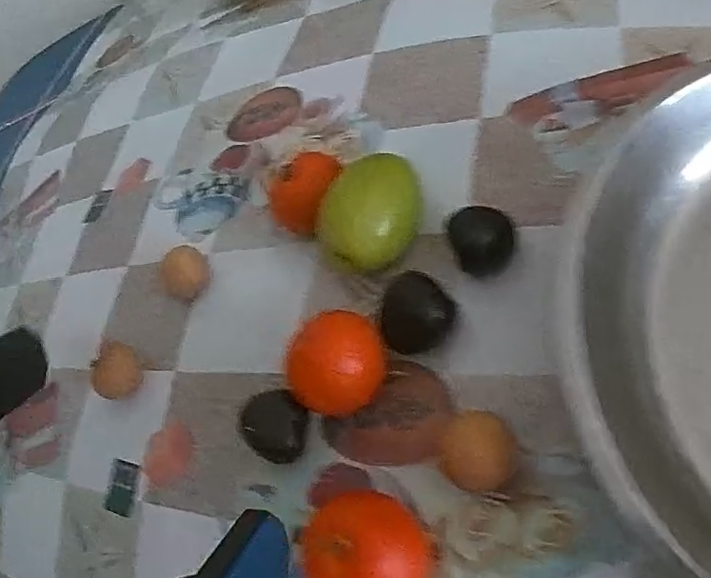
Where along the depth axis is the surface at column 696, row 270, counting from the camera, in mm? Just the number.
178
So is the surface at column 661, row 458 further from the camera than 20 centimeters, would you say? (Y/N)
N
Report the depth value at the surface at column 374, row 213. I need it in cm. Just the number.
21.4
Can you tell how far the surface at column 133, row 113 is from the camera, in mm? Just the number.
408
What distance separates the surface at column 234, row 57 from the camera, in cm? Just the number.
38.1
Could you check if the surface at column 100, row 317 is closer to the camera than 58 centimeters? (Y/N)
Y
